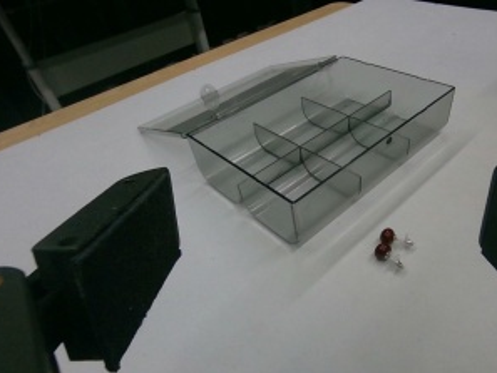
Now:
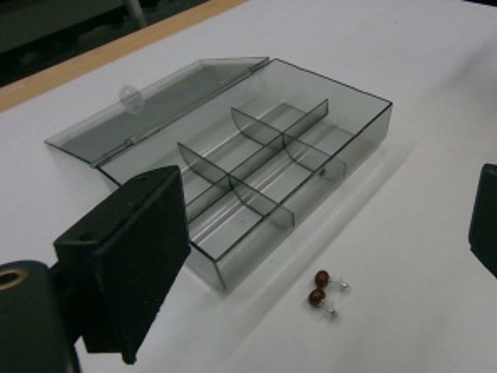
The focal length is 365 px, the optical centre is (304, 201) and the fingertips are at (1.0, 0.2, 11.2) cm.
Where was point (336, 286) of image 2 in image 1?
[401, 244]
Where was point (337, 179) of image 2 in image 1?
[401, 157]
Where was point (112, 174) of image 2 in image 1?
[203, 141]
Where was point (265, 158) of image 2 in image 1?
[332, 138]
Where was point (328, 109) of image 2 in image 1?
[391, 100]
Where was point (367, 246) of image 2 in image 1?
[430, 213]
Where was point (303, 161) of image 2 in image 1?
[368, 142]
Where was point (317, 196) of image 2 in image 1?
[382, 170]
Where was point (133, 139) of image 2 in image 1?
[217, 115]
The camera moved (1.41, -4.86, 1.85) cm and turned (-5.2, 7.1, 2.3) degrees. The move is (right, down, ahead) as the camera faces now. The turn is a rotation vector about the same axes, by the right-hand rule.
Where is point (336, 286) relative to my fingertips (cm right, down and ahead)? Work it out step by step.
Same point in image 1: (401, 244)
Lens distortion: small
Without the rotation = (401, 244) rotated by (5.2, -7.1, -2.3) degrees = (354, 207)
Parallax in y = 207 - 286 = -79 px
Pixels from centre = 207 - 201 = 6 px
Depth = (focal length · move down - pixels from centre · move ahead) / parallax = (365 · (-4.86) - 6 · 1.85) / (-79) = (-1773.9 - 11.1) / (-79) = -1785 / (-79) = 22.6 cm
Right of the camera = (x - centre x) · depth / focal length = (336 - 304) · 22.6 / 365 = 2.0 cm
Down from the camera = (y - centre y) · depth / focal length = (286 - 201) · 22.6 / 365 = 5.3 cm
Offset = (right, down, depth) - fingertips = (2.0, 5.3, 22.6) - (1.0, 0.2, 11.2) = (1.0, 5.1, 11.4) cm
Between the fingers? no
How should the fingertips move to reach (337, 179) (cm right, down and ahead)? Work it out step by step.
Same point in image 1: (401, 157)
Lens distortion: small
Without the rotation = (401, 157) rotated by (5.2, -7.1, -2.3) degrees = (353, 121)
Parallax in y = 121 - 179 = -58 px
Pixels from centre = 121 - 201 = -80 px
Depth = (focal length · move down - pixels from centre · move ahead) / parallax = (365 · (-4.86) - (-80) · 1.85) / (-58) = (-1773.9 - (-148)) / (-58) = -1625.9 / (-58) = 28.0 cm
Right of the camera = (x - centre x) · depth / focal length = (337 - 304) · 28.0 / 365 = 2.5 cm
Down from the camera = (y - centre y) · depth / focal length = (179 - 201) · 28.0 / 365 = -1.7 cm
Offset = (right, down, depth) - fingertips = (2.5, -1.7, 28.0) - (1.0, 0.2, 11.2) = (1.5, -1.9, 16.8) cm
Between the fingers? no
